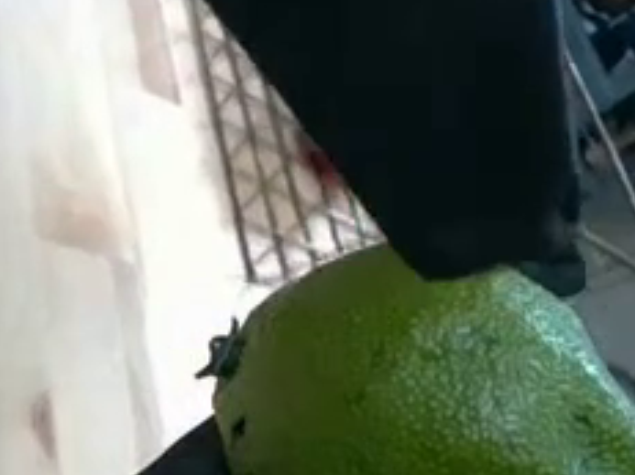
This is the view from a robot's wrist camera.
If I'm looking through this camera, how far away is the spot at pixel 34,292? 29.8 centimeters.
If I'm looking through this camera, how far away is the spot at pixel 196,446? 9.4 centimeters.
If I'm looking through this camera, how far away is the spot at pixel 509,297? 8.8 centimeters.
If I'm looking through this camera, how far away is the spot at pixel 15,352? 27.9 centimeters.
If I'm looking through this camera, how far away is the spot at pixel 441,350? 8.3 centimeters.
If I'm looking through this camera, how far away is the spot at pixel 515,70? 6.2 centimeters.
